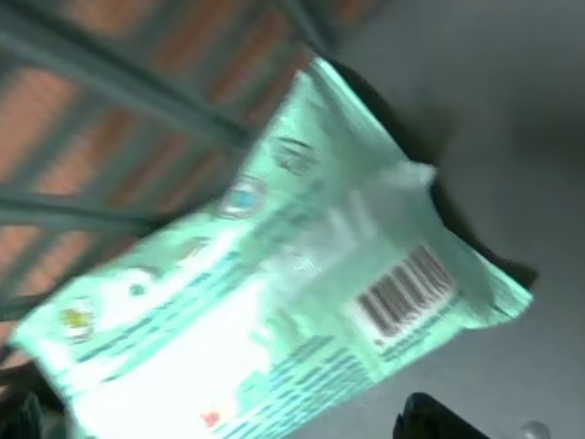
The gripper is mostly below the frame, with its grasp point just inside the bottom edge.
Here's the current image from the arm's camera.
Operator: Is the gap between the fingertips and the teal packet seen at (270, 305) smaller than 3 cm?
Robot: No
